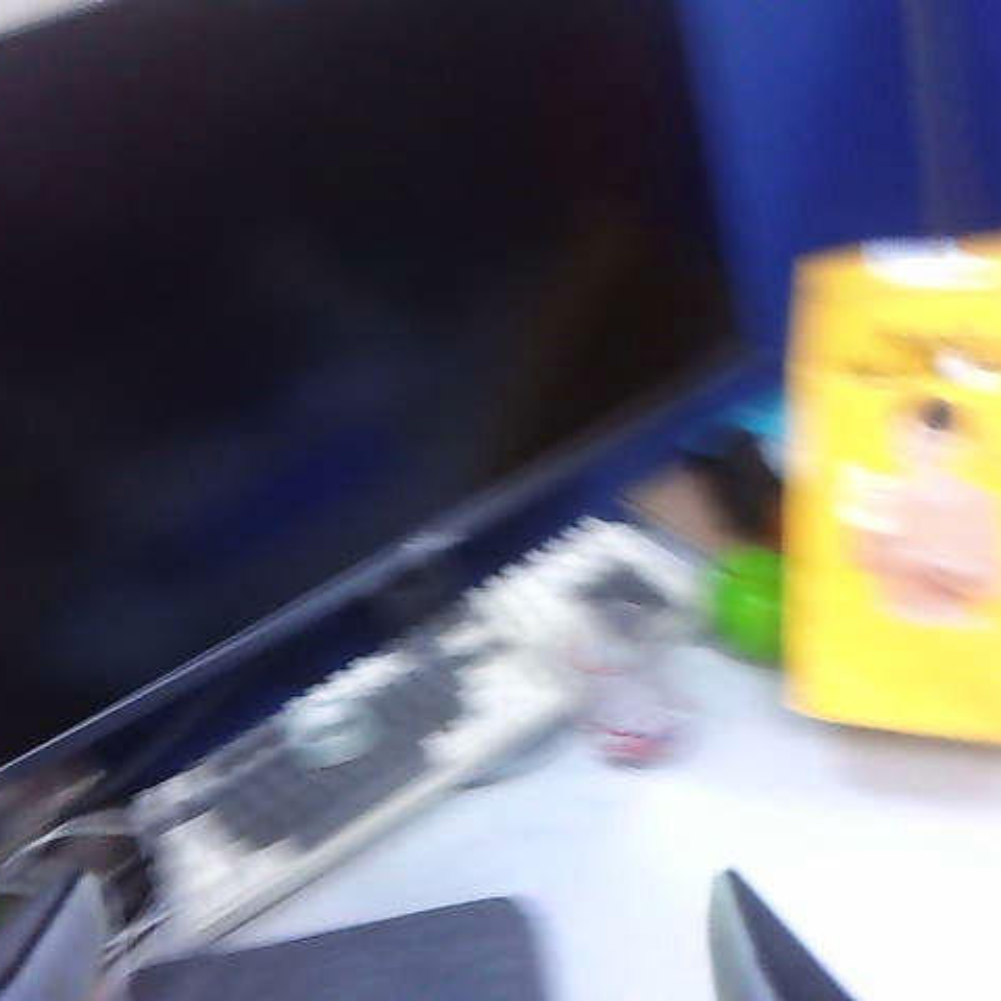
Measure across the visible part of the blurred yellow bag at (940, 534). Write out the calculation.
Real size ≈ 29.0 cm
Edge pixels: (934, 736), (949, 242)
Size in the image = √((949 − 934)² + (736 − 242)²) = 494 px
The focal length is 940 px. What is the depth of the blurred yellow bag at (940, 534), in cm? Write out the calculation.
Distance = focal length × real size ÷ size in the image = 940 × 29.0 ÷ 494 = 55.2 cm
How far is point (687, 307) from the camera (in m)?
0.686
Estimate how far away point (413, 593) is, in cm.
77.2
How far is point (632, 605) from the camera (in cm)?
73.9
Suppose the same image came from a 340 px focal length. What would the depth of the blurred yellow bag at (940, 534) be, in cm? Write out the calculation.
Distance = focal length × real size ÷ size in the image = 340 × 29.0 ÷ 494 = 20.0 cm
